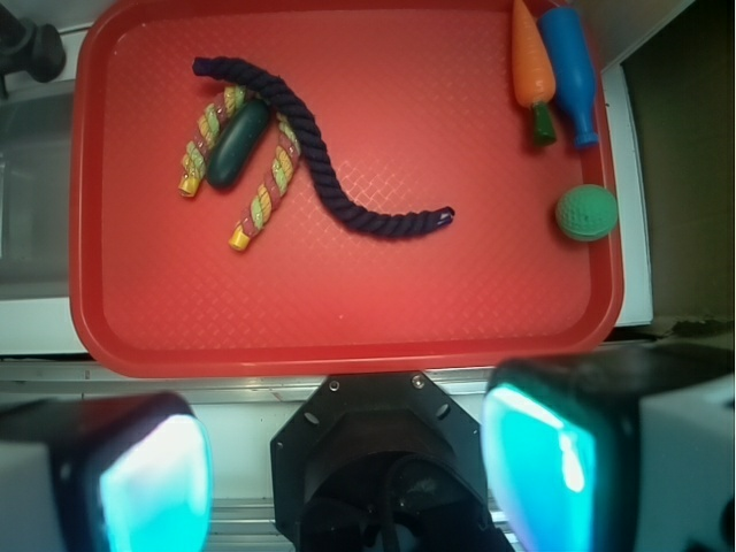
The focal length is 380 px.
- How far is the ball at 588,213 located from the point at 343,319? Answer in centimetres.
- The segment joining the ball at 588,213 and the point at 343,319 has a length of 18.6 cm.
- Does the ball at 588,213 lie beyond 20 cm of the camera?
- Yes
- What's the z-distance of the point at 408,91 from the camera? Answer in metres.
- The estimated depth of the point at 408,91 from the camera is 0.289 m.
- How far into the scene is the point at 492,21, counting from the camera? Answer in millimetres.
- Along the camera's viewing axis, the point at 492,21 is 294 mm out.
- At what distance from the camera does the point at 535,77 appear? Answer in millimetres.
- The camera sees the point at 535,77 at a depth of 271 mm.
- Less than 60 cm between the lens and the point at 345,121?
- Yes
